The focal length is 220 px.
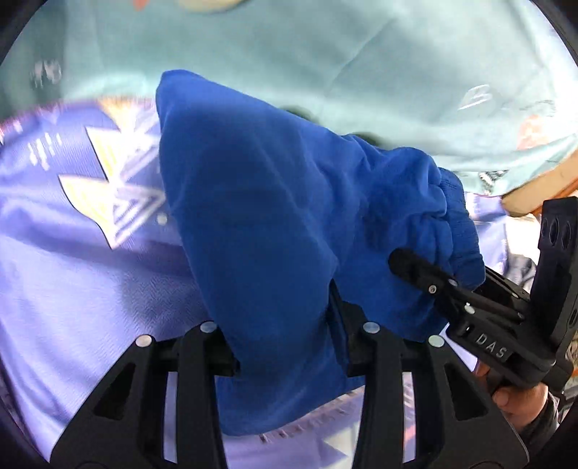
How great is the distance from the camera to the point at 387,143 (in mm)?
246

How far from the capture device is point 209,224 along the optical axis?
0.261 feet

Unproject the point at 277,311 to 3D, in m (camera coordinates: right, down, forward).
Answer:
(-0.004, 0.033, 0.086)

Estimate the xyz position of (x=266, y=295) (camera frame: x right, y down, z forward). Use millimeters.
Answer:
(-9, 26, 86)

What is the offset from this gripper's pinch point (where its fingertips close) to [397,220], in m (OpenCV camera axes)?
(0.072, -0.042, 0.004)

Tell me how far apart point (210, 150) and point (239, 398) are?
4.34 inches

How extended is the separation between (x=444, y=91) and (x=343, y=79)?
0.119 meters

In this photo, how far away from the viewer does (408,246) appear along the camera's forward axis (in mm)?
130

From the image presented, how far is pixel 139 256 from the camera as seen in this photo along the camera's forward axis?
0.412 feet

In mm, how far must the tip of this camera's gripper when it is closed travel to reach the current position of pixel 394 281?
69

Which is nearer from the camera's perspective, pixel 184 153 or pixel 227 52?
pixel 184 153

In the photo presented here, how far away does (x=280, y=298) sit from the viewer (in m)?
0.088

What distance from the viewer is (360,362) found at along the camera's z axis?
2.55 inches

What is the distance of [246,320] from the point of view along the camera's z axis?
0.080 metres

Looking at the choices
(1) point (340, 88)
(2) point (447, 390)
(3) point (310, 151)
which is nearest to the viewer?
(2) point (447, 390)

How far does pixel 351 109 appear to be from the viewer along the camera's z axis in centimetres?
21.1

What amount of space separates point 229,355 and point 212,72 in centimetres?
22.5

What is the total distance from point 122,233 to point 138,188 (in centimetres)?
3.4

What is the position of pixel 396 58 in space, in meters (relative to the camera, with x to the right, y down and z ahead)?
(0.099, -0.158, 0.140)

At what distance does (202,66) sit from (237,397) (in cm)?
25.2

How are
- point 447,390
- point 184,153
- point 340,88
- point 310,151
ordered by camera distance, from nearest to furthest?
1. point 447,390
2. point 184,153
3. point 310,151
4. point 340,88

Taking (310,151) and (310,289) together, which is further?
(310,151)

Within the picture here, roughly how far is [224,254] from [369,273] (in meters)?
0.090

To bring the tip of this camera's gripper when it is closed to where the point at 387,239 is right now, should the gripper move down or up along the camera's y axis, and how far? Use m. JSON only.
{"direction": "up", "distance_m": 0.029}

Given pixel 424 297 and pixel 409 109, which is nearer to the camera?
pixel 424 297

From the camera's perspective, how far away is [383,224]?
0.447ft

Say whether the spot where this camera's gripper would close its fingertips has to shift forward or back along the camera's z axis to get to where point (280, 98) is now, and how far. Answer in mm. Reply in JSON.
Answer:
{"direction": "forward", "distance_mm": 69}
